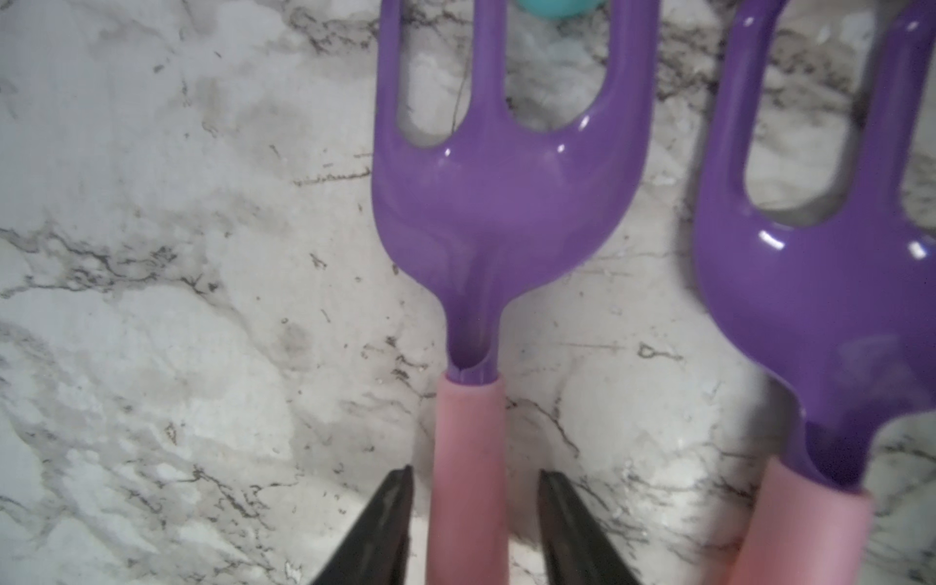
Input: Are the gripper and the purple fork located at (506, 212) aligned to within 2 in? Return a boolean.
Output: false
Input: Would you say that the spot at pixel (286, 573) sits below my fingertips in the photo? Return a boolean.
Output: true
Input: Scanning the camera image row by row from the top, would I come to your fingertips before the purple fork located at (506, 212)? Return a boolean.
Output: false
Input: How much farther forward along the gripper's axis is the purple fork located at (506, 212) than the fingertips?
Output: 2.5 cm
